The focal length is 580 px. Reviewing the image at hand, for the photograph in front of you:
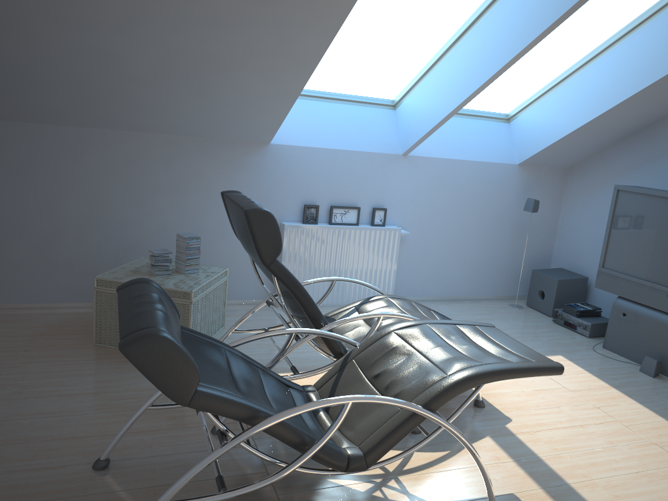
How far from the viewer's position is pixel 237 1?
130 inches

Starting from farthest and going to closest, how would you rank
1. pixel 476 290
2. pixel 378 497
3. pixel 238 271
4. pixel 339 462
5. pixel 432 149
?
pixel 476 290
pixel 432 149
pixel 238 271
pixel 378 497
pixel 339 462

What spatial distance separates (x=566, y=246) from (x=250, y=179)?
3.60 metres

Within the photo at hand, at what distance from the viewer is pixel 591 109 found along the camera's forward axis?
17.2 ft

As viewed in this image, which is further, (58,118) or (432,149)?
(432,149)

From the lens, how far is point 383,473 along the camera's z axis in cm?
296

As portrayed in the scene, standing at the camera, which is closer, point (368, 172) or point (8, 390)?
point (8, 390)

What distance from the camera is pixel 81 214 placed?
4.75 m

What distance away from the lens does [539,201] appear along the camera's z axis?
599cm

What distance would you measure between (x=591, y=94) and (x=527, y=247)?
1854 mm

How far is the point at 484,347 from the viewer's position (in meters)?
2.97

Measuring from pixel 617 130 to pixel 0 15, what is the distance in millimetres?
5085

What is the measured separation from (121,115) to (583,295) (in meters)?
4.79

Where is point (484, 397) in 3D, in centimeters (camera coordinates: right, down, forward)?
(103, 101, 395)

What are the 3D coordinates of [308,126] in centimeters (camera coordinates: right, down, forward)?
(-24, -115, 536)

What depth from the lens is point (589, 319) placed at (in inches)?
218

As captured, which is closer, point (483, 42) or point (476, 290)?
point (483, 42)

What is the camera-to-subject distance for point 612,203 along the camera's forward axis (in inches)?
203

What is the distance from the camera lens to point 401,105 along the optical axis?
223 inches

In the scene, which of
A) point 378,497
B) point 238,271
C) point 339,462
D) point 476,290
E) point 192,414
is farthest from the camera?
point 476,290

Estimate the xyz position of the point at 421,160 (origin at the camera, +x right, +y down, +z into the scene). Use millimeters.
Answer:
(864, -890, 5739)

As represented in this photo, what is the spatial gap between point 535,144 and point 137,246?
13.1 ft

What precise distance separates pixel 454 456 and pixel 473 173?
3.50 meters
